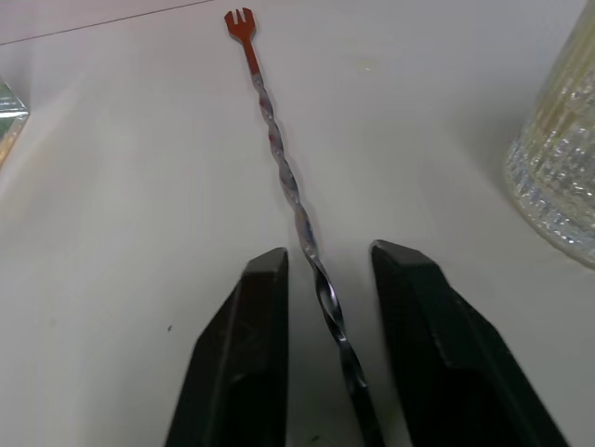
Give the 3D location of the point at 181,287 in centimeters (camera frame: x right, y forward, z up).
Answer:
(-3.3, 10.6, -1.9)

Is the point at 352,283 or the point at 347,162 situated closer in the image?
the point at 352,283

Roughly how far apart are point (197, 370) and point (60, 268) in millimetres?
79

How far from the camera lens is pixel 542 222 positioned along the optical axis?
10.7 centimetres

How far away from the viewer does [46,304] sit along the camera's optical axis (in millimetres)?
107

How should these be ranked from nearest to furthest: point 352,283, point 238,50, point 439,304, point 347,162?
point 439,304, point 352,283, point 347,162, point 238,50

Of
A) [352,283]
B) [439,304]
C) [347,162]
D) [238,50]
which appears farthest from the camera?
[238,50]

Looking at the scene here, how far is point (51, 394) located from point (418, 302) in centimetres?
9.2

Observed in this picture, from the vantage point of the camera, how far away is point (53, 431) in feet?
0.28

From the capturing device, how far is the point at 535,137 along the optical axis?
0.11 metres

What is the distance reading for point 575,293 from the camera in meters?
0.10

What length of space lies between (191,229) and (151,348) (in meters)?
0.04

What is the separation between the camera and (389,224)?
0.11 meters

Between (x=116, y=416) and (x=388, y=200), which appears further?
(x=388, y=200)

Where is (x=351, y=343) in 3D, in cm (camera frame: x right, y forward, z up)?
(1.4, 9.0, -3.0)

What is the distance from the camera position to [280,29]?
0.621 ft

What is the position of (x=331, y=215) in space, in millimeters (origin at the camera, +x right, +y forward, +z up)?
(11, 115, 2)

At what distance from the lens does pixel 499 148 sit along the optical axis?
12.8 cm

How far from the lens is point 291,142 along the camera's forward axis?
0.14 m

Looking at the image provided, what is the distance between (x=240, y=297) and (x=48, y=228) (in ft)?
0.30

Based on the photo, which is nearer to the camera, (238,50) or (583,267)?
(583,267)
